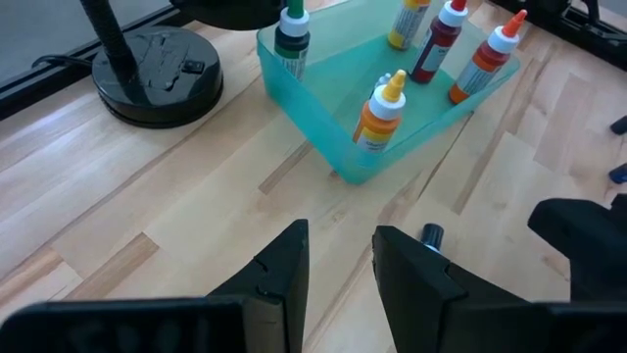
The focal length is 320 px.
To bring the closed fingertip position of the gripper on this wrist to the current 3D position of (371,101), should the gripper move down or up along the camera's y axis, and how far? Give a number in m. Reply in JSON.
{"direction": "up", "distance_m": 0.083}

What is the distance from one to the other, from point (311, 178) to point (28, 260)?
241 millimetres

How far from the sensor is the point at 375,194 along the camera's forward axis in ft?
1.057

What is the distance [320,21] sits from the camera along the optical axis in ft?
1.192

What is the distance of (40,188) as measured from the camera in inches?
10.81

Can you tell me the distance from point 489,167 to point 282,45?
265 millimetres

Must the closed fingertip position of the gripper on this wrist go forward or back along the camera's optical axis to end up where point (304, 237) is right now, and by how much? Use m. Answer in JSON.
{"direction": "back", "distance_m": 0.019}

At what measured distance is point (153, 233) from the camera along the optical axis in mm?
270

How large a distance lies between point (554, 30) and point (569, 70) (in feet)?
0.296

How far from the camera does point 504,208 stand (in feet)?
1.108

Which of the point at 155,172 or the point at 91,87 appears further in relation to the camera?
the point at 91,87

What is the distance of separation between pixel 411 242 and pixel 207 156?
267mm

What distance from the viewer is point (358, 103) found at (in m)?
0.380

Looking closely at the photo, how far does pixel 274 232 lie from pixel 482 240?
20.5cm

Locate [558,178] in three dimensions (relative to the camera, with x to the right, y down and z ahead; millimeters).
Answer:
(286, -1, 370)

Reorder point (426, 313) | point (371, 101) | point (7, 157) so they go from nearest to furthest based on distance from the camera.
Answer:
point (426, 313)
point (371, 101)
point (7, 157)

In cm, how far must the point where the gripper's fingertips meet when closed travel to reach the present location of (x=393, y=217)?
21.4

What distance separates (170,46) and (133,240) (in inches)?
8.25

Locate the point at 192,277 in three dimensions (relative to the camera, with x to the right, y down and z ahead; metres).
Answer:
(-0.101, 0.079, 0.258)

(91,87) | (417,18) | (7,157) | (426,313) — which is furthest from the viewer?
(417,18)

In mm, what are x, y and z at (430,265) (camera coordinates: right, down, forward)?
(27, 20, 74)

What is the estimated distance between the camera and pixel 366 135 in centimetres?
27.5

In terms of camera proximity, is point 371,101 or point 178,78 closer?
point 371,101

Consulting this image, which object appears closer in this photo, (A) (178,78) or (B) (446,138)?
(A) (178,78)

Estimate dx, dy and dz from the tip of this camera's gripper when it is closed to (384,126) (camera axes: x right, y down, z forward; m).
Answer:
(0.046, -0.063, 0.153)

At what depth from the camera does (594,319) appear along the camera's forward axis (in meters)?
0.037

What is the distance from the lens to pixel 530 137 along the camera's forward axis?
398mm
